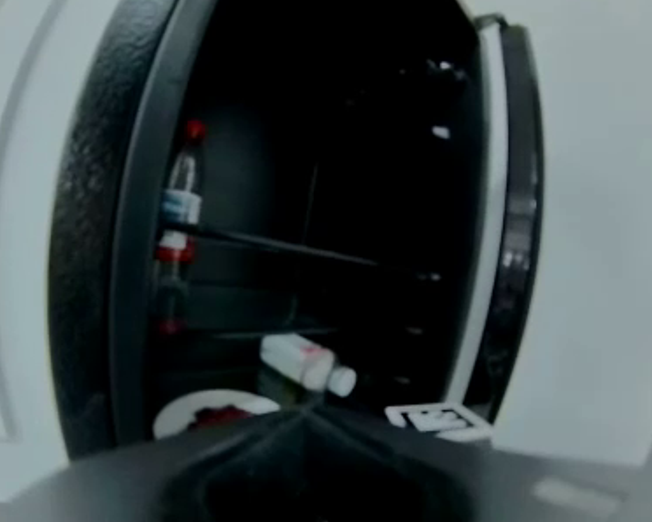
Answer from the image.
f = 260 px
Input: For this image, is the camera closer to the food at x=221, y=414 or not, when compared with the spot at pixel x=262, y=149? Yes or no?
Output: Yes.
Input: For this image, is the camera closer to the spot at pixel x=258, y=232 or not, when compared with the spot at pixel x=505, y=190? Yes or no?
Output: No.
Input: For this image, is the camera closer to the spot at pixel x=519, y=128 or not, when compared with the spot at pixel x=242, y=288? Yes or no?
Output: Yes.
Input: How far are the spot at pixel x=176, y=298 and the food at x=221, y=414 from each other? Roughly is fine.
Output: Around 158 mm.
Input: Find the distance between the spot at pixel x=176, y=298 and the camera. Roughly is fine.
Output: Around 310 mm.
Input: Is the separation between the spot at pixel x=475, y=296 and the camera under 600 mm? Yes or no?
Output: Yes.
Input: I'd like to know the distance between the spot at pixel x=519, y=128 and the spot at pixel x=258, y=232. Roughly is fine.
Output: Around 407 mm.
